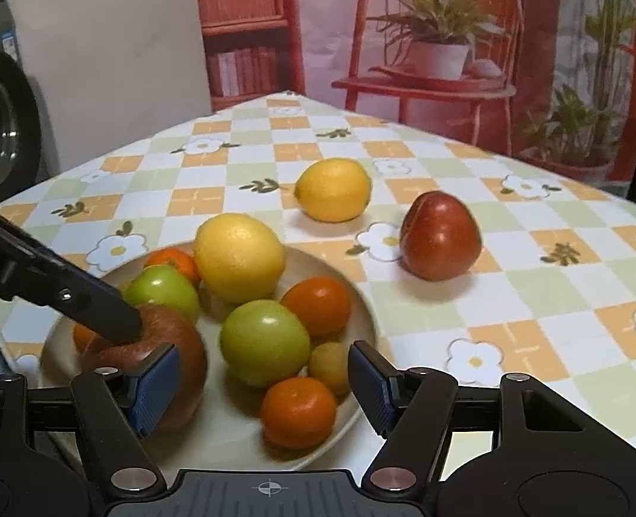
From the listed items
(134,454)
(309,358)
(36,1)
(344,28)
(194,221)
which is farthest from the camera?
(36,1)

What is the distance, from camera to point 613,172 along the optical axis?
1090mm

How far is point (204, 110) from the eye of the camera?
121.2 centimetres

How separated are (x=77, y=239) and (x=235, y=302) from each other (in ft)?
0.630

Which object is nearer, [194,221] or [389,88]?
[194,221]

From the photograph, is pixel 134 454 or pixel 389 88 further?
pixel 389 88

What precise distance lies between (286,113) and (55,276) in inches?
21.27

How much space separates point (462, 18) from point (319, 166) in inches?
29.28

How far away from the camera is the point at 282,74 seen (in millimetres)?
902

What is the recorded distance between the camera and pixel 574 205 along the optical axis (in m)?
0.416

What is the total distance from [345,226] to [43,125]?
4.166ft

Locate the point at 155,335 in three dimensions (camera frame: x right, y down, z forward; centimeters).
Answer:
(-7.2, 3.5, 18.6)

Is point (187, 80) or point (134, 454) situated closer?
point (134, 454)

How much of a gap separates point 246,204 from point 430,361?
236 mm

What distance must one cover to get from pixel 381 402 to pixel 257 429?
128 mm

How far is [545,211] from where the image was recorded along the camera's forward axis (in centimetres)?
40.4

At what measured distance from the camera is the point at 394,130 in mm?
582

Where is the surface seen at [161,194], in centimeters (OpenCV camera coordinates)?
(-16.1, -6.6, 43.1)

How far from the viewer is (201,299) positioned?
0.953 feet

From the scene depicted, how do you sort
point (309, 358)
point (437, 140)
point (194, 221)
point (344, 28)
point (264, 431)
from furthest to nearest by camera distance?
1. point (344, 28)
2. point (437, 140)
3. point (194, 221)
4. point (309, 358)
5. point (264, 431)

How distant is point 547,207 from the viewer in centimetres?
41.1

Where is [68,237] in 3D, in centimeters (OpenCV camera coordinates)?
(-23.3, -1.9, 36.8)

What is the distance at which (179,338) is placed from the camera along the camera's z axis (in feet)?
0.620
